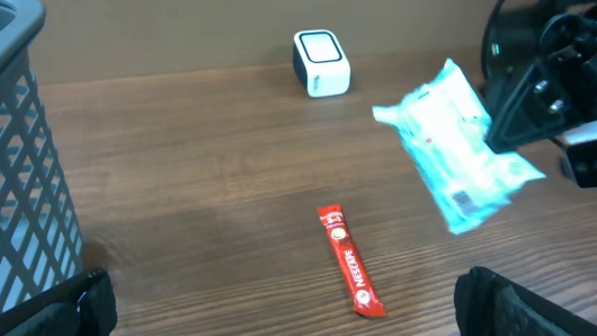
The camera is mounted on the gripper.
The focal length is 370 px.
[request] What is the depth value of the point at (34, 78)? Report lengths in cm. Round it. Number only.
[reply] 28
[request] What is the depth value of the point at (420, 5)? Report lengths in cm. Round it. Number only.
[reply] 81
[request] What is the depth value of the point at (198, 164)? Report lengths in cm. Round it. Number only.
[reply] 55
